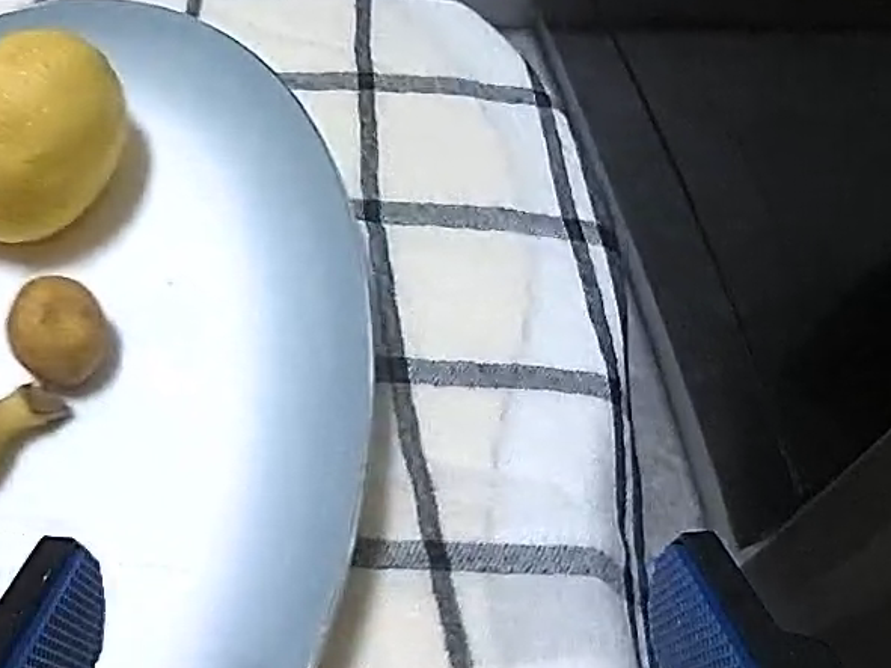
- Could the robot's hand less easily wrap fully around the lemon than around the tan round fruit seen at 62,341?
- Yes.
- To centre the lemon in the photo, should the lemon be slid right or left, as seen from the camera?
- Right.
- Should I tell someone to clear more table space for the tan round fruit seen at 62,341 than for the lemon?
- No.
